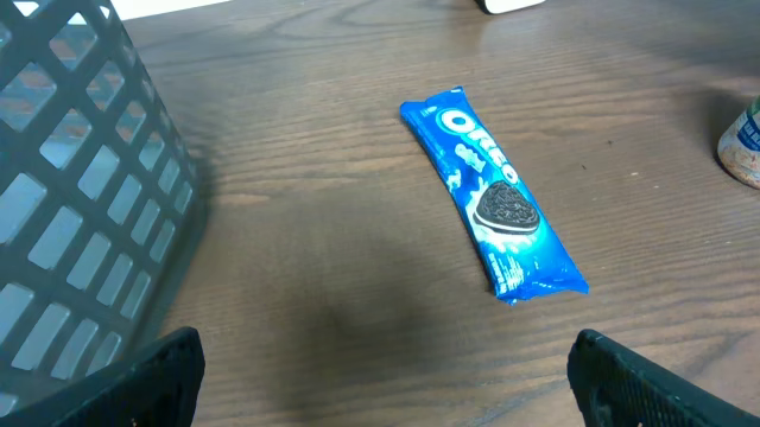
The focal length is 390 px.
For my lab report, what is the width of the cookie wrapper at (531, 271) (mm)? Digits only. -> 49
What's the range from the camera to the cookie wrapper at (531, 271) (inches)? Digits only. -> 9.5
